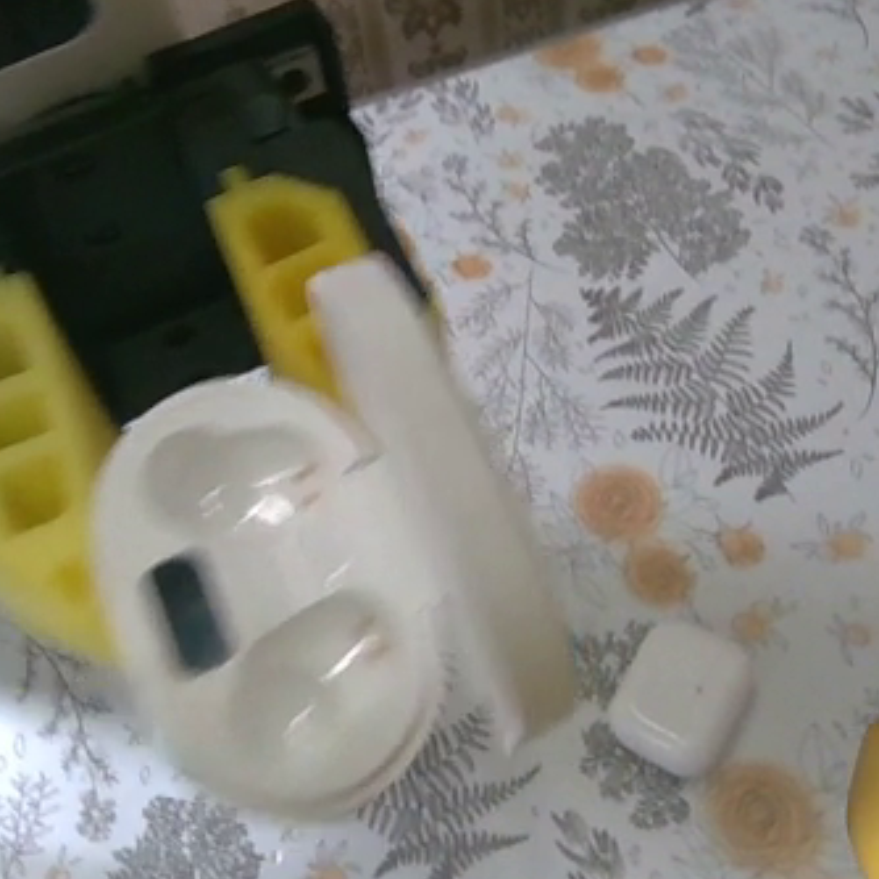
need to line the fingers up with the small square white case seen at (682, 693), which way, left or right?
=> Right, as far as I can tell.
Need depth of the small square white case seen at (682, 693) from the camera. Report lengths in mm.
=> Its depth is about 402 millimetres.
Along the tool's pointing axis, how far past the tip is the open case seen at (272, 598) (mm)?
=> That'd be 38 millimetres.
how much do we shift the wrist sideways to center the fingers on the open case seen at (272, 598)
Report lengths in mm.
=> About 8 millimetres left, I think.
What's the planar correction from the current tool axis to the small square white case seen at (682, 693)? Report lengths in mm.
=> Go 140 millimetres right and 207 millimetres down.
